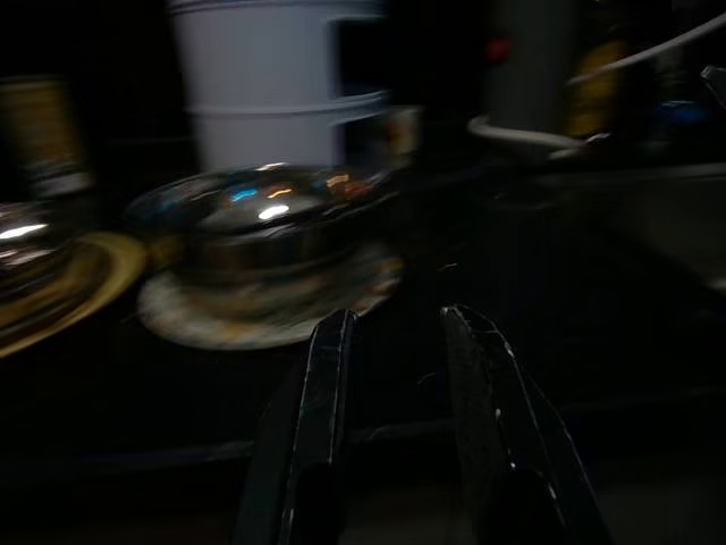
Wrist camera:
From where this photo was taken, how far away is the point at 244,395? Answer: approx. 253mm
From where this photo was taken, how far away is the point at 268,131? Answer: approx. 488mm
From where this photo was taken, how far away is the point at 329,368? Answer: approx. 81mm
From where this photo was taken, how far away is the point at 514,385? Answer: approx. 77mm
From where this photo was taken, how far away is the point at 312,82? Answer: approx. 477mm
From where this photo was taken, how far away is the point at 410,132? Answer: approx. 652mm
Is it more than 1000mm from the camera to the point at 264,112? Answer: no
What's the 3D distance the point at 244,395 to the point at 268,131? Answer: approx. 320mm
